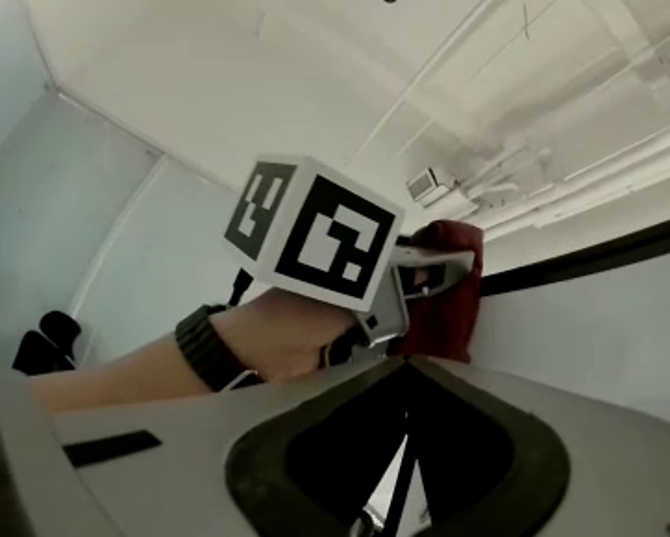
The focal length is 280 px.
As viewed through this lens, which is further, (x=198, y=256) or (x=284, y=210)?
(x=198, y=256)

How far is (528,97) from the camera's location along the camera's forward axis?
1586mm

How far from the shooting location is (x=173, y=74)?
1813 mm

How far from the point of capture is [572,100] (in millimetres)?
1381

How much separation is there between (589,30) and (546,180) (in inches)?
43.46

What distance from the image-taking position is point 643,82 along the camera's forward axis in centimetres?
86.5

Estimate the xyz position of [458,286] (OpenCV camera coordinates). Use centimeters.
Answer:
(10.7, 1.8, 23.2)

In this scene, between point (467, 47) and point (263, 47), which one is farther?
point (263, 47)

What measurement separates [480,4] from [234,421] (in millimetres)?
1475

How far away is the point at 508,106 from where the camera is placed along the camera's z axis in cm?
175.7

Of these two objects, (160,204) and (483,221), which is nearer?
(160,204)

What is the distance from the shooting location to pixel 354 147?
2283 millimetres

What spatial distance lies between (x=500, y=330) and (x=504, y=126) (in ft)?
8.357

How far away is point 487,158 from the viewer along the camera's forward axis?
2.261 metres

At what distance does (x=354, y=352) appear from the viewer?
204 millimetres

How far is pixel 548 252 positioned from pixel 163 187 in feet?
8.976

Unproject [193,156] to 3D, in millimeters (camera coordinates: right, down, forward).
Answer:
(-1012, -730, 1828)

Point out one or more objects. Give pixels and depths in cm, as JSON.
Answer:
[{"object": "cloth", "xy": [448, 299], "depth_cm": 23.3}]
